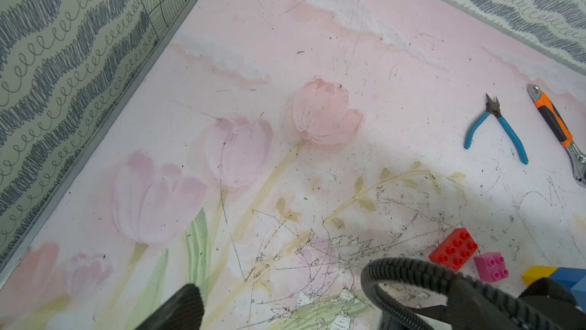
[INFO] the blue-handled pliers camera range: 0.464 m
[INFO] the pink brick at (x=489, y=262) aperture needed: 0.038 m
